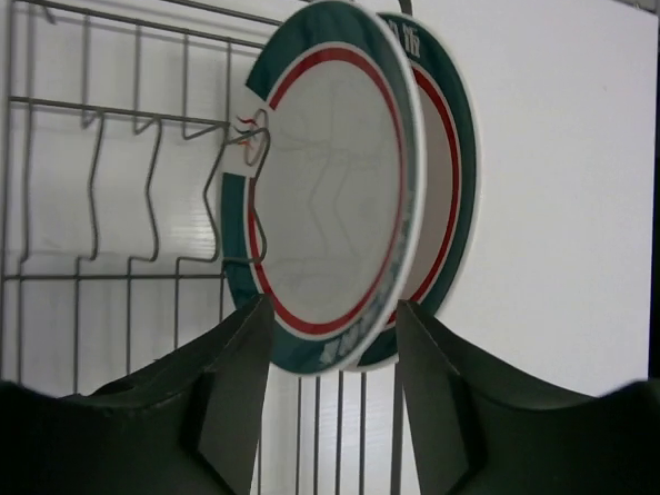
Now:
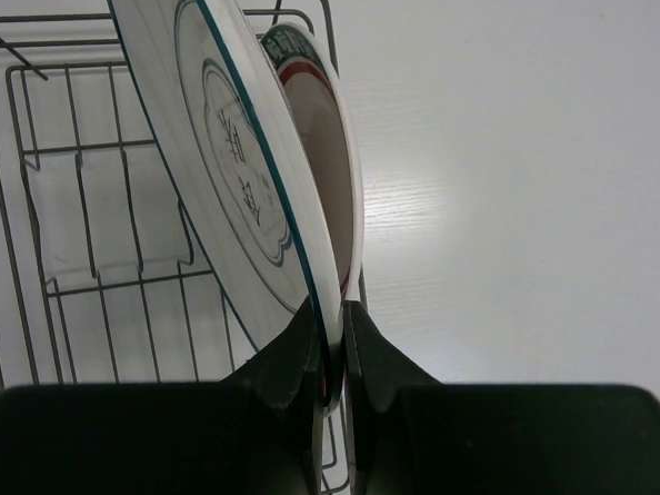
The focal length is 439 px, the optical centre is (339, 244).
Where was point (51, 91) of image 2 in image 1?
[57, 39]
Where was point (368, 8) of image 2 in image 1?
hidden
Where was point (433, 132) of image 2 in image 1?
hidden
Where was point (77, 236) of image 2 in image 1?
[59, 211]
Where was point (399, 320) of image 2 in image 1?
hidden
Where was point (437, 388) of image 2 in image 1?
on the gripper
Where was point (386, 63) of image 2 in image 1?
hidden
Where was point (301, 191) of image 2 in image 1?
moved
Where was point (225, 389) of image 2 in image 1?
on the gripper
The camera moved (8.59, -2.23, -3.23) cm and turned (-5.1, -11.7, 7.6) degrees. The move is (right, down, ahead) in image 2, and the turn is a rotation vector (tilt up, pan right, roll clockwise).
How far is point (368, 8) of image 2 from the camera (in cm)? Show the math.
Same point in image 1: hidden, so can't triangulate
Depth by eye ≈ 39.7 cm
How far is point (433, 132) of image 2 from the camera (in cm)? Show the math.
Same point in image 1: hidden, so can't triangulate
Depth by eye ≈ 41.8 cm
